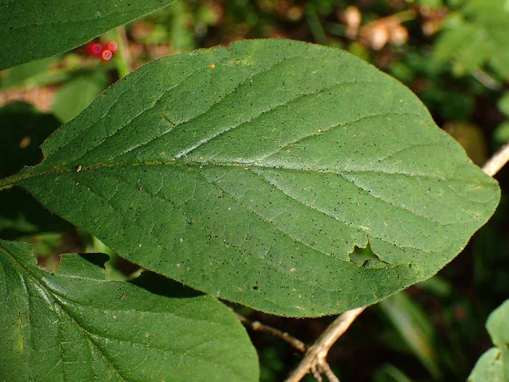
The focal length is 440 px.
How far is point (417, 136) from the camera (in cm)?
6.1
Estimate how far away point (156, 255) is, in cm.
5.3
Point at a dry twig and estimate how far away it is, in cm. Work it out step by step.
Position in the image: (273, 332)
Edges: (235, 314), (306, 347)
Size in pixels = sqrt((306 - 235)^2 + (347 - 314)^2) = 78 px
True size ≈ 1.2 cm
Distance from the camera = focal length * true size / size in pixels = 440 * 1.2 / 78 = 6.8 cm
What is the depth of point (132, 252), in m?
0.053
